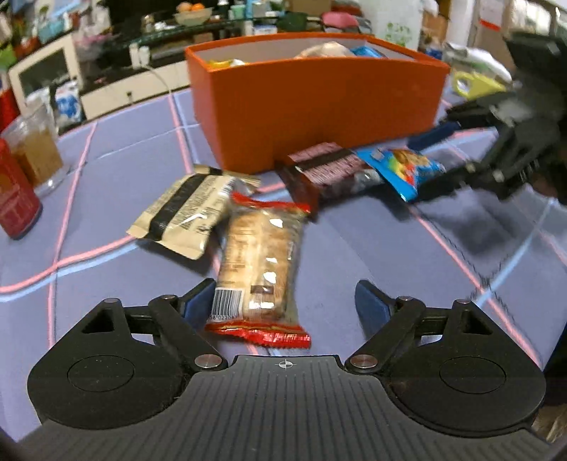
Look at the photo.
1. Checking: how far is the spot at pixel (x=325, y=290) from my camera right now? Answer in a sentence.
In camera coordinates, the spot at pixel (x=325, y=290) has a depth of 16.3 cm.
2. Checking: how far is the spot at pixel (x=209, y=172) from my camera right now? Answer in a sentence.
In camera coordinates, the spot at pixel (x=209, y=172) has a depth of 21.5 cm.
3. Checking: how far is the spot at pixel (x=145, y=245) from my camera right now? Answer in a sentence.
In camera coordinates, the spot at pixel (x=145, y=245) has a depth of 18.4 cm.
4. Checking: how far is the spot at pixel (x=282, y=297) from my camera right now? Answer in a sentence.
In camera coordinates, the spot at pixel (x=282, y=297) has a depth of 14.1 cm.
